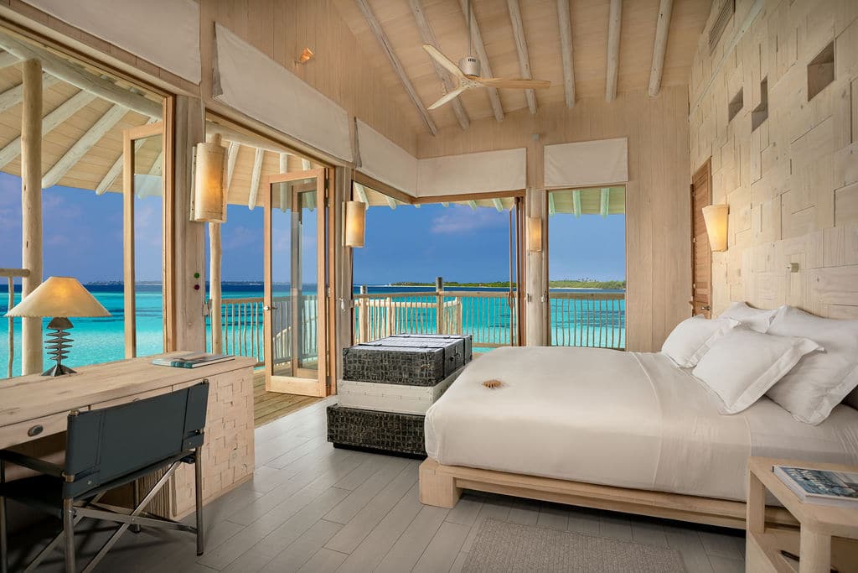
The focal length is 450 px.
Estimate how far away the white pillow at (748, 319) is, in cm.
275.0
